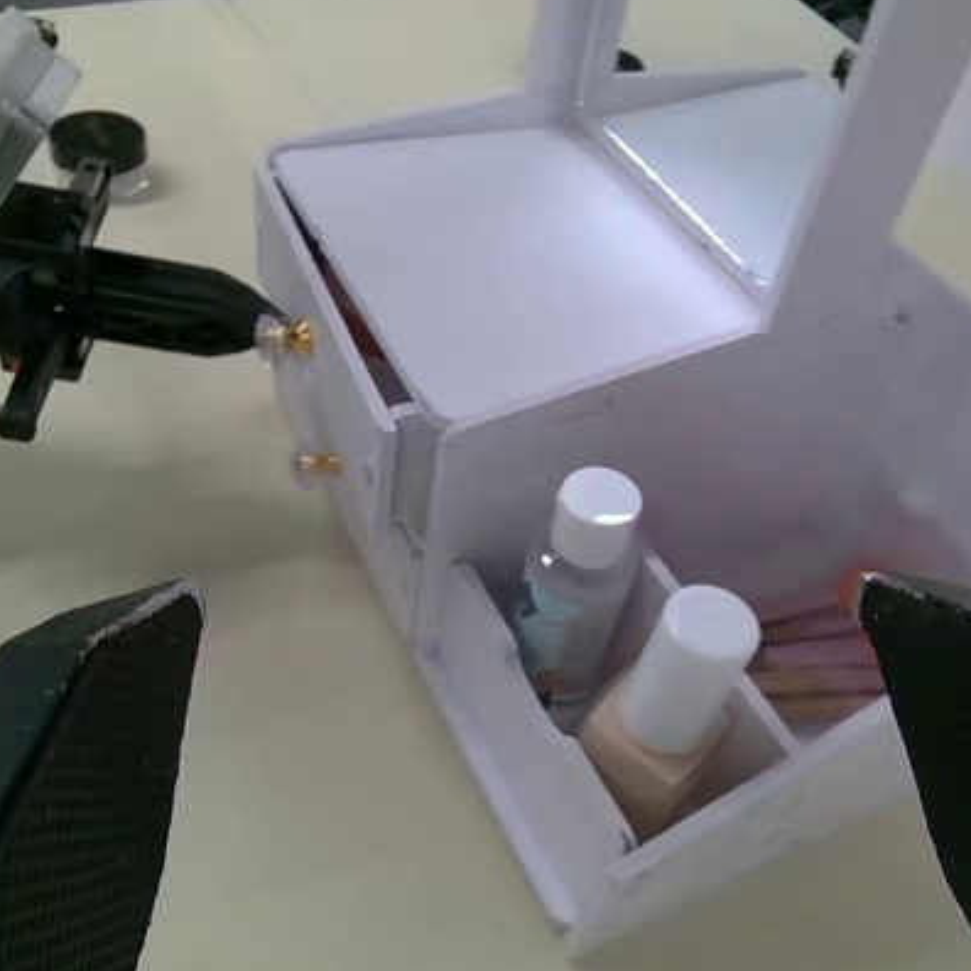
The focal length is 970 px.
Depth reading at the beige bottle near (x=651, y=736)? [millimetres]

257 mm

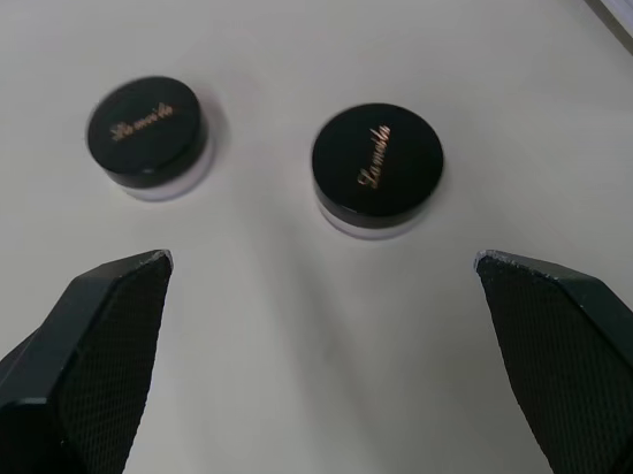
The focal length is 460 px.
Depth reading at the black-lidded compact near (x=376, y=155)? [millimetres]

181 mm

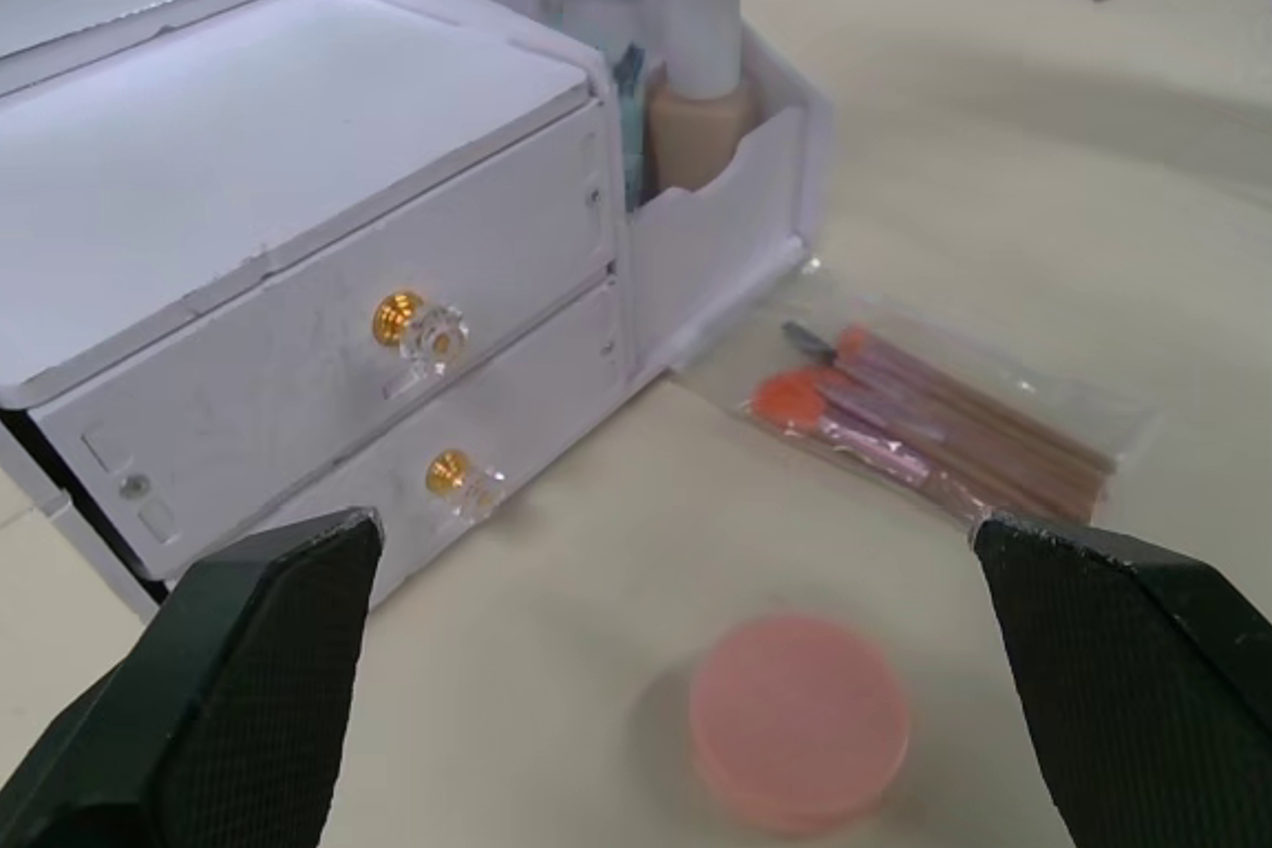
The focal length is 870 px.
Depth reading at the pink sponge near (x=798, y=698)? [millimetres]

219 mm

